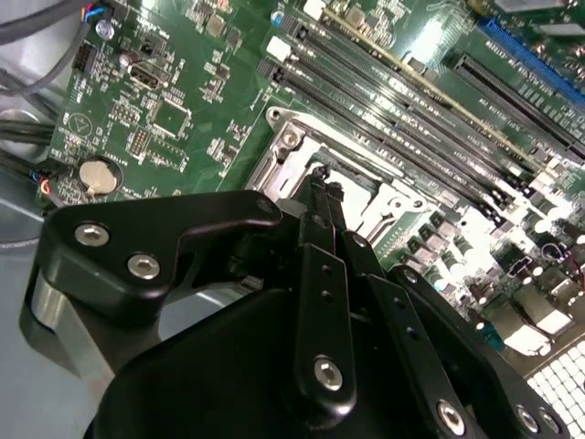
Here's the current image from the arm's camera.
i need the depth for the spot at pixel x=332, y=24
(Unit: inches) A rough figure will do. Tell me briefly.
It's about 6 in away.
If you stretched a string from the spot at pixel x=478, y=166 straight to the spot at pixel x=227, y=211, how long would it be? (Unit: inches) A rough figure will do. Tell me briefly.
It comes to 6 in.
How long would a straight line from the spot at pixel x=259, y=292 to the spot at pixel x=28, y=20 be? (Unit: inches) A rough figure will do. Tell me briefly.
~5 in
Is the spot at pixel x=569, y=393 out past 20 in from the camera? Reply YES or NO.
NO
Give me the depth of the spot at pixel x=227, y=211. (Unit: inches) A rough figure will do. Tell me briefly.
That's 4 in.
Estimate depth: the spot at pixel x=533, y=146. (Unit: inches) A rough figure will do. Tell me briefly.
I'd estimate 7 in.
